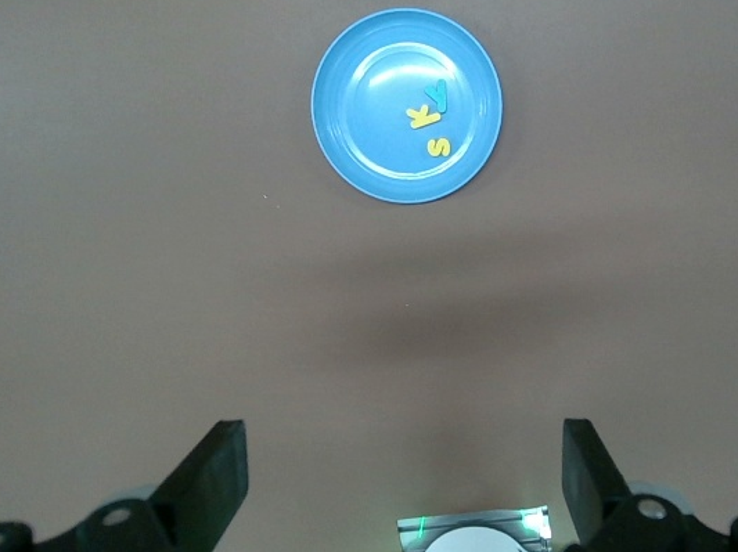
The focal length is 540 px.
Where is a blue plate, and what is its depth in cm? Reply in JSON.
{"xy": [406, 87], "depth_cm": 56.5}
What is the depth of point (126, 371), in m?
0.649
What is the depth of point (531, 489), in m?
0.672
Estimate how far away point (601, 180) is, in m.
0.587
